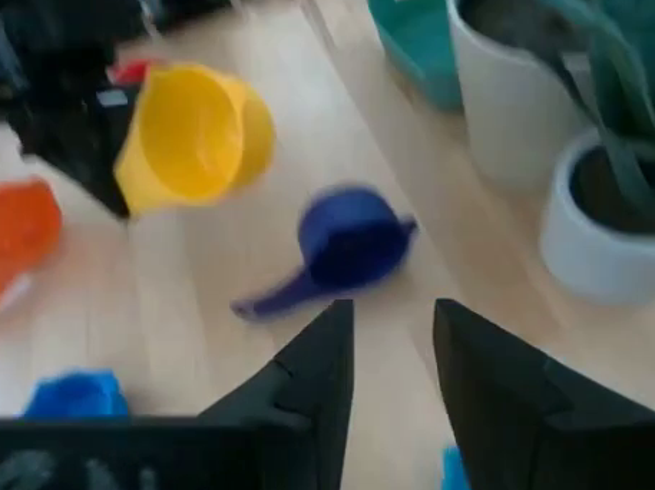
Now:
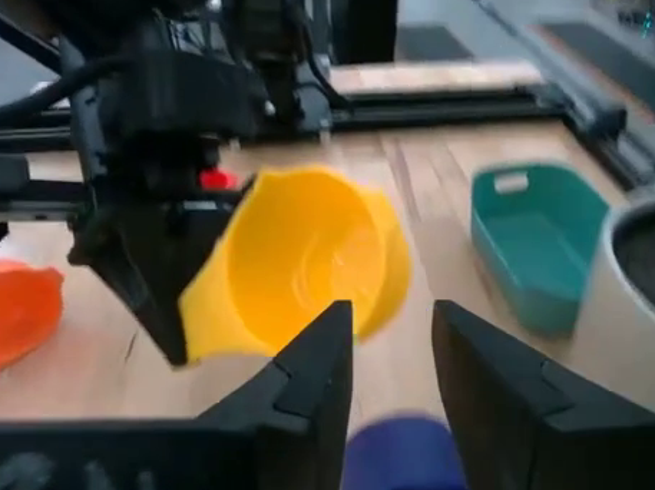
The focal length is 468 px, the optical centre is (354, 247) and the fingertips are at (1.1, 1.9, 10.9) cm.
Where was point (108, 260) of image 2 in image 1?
[52, 151]
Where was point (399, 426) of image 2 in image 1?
[338, 198]
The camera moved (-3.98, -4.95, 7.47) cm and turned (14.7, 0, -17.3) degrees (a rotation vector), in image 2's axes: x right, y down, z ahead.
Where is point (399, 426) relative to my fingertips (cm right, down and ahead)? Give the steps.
Same point in image 1: (338, 198)
Lens distortion: small
Without the rotation = (338, 198) rotated by (-14.7, 0, 17.3) degrees = (335, 314)
Parallax in y = 314 - 426 = -112 px
Pixels from centre = 314 - 247 = 67 px
Depth = (focal length × move down - pixels from centre × move ahead) / parallax = (468 × (-4.95) - 67 × 7.47) / (-112) = (-2316.6 - 500.49) / (-112) = -2817.09 / (-112) = 25.2 cm
Right of the camera = (x - centre x) × depth / focal length = (399 - 354) × 25.2 / 468 = 2.4 cm
Down from the camera = (y - centre y) × depth / focal length = (426 - 247) × 25.2 / 468 = 9.6 cm
Offset = (right, down, depth) - fingertips = (2.4, 9.6, 25.2) - (1.1, 1.9, 10.9) = (1.3, 7.7, 14.3) cm
Would closing now pinch that exact spot? no
